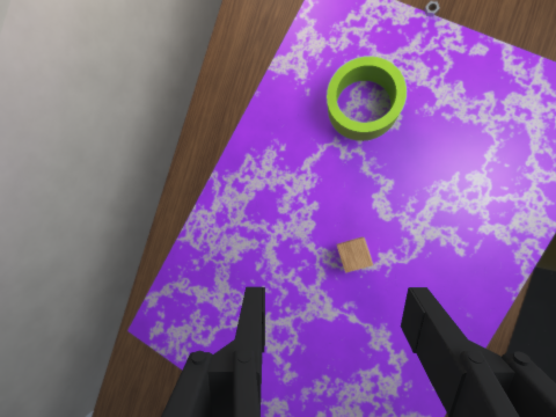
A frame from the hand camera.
Looking through the camera, the block at (x=355, y=254) is about 44.2cm away.
Looking through the camera, the nut at (x=432, y=5) is about 47.3cm away.
Looking through the camera, the point at (x=63, y=111) is about 54.2cm away.
